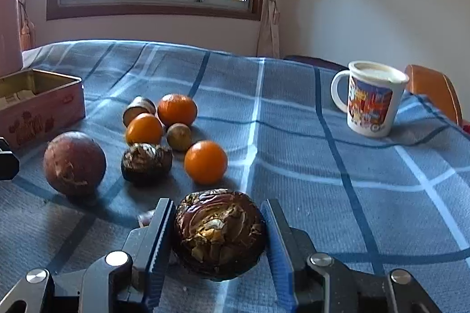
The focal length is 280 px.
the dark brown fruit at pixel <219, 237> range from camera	3.6 in
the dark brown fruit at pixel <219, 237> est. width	1.4 in
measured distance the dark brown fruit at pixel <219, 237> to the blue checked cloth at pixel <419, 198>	9.7 in
